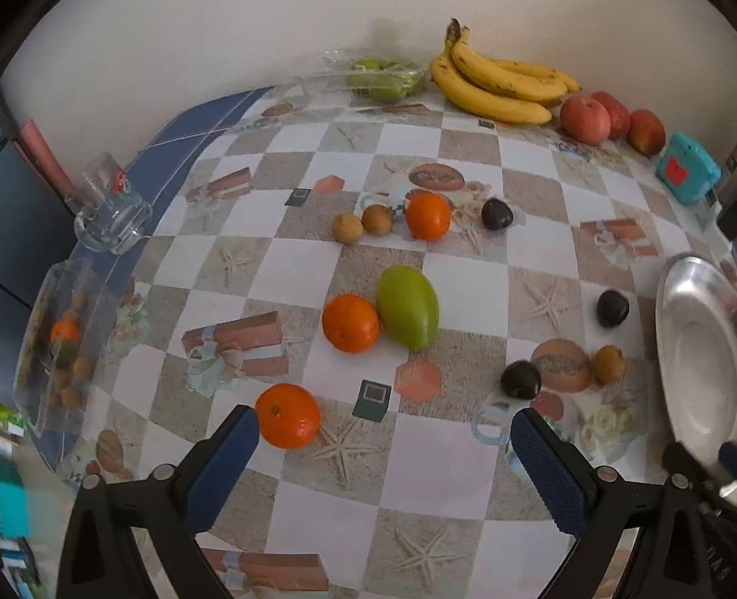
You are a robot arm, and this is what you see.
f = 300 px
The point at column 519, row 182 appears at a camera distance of 26.2 cm.
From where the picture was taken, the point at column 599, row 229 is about 22.8 cm away.
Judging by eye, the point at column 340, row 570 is 13.3 cm from the camera.
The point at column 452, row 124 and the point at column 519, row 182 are 12.0 cm apart.
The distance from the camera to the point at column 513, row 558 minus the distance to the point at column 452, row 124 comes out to -19.3 cm.
